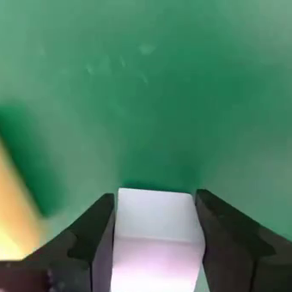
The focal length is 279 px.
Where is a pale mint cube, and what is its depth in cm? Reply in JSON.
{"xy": [156, 231], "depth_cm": 8.7}
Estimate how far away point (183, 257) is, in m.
0.09
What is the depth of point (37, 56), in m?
0.10
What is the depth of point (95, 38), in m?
0.10
